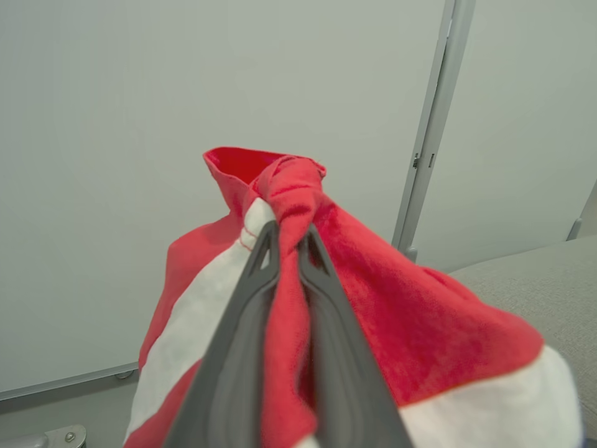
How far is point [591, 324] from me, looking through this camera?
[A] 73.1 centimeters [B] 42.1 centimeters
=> [B]
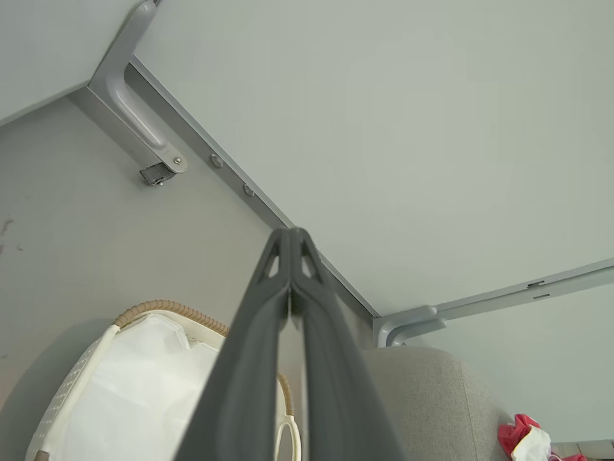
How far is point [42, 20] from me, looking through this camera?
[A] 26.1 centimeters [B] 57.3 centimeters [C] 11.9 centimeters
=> [A]
